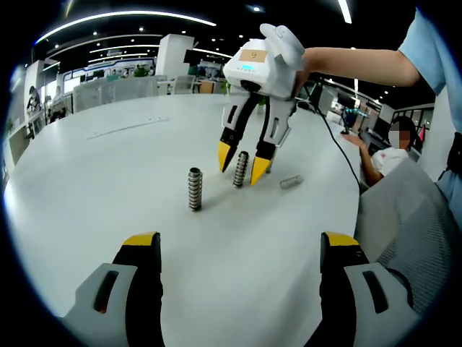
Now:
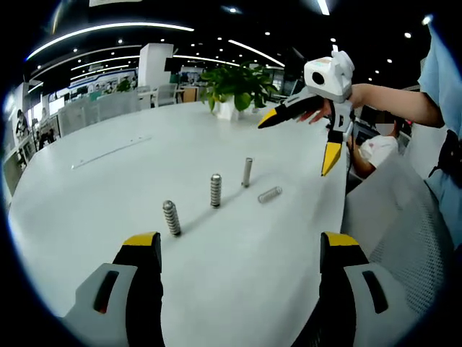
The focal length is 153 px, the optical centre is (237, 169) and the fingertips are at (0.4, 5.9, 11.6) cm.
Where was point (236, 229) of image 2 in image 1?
[258, 210]
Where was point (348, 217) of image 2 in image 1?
[362, 214]
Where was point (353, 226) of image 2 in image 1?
[366, 223]
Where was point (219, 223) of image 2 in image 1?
[239, 204]
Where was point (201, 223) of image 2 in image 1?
[221, 202]
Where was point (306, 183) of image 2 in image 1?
[325, 176]
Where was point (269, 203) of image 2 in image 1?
[290, 191]
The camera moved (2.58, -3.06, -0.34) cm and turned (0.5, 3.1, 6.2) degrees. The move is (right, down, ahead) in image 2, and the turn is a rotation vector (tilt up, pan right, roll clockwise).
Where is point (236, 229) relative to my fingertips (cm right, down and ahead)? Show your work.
Same point in image 1: (258, 210)
Lens distortion: too large to triangulate
Depth ~ 20.8 cm
Right of the camera ~ -0.1 cm
Down from the camera ~ 8.7 cm
From the fingertips = (right, down, depth) - fingertips = (-0.1, 8.7, 20.8) - (0.4, 5.9, 11.6) = (-0.5, 2.8, 9.2) cm
Between the fingers? no
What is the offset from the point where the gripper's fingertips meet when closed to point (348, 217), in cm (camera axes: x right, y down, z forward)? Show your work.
Same point in image 1: (362, 214)
Lens distortion: too large to triangulate
Depth ~ 23.8 cm
Right of the camera ~ 22.4 cm
Down from the camera ~ 9.7 cm
From the fingertips = (right, down, depth) - fingertips = (22.4, 9.7, 23.8) - (0.4, 5.9, 11.6) = (22.0, 3.8, 12.2) cm
Between the fingers? no
